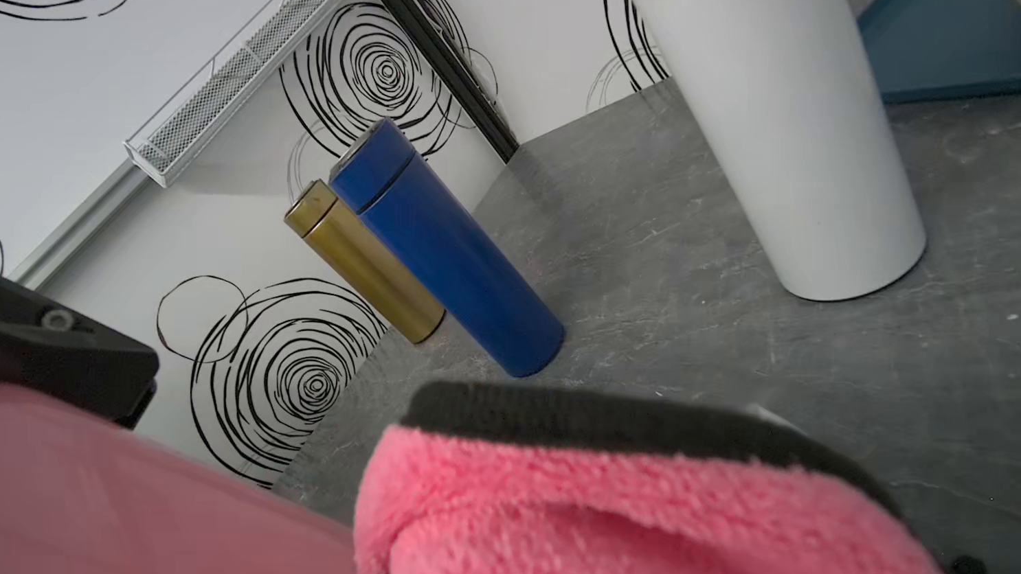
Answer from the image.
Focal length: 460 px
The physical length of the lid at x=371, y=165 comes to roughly 0.059 metres.
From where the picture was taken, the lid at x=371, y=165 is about 0.312 metres away.
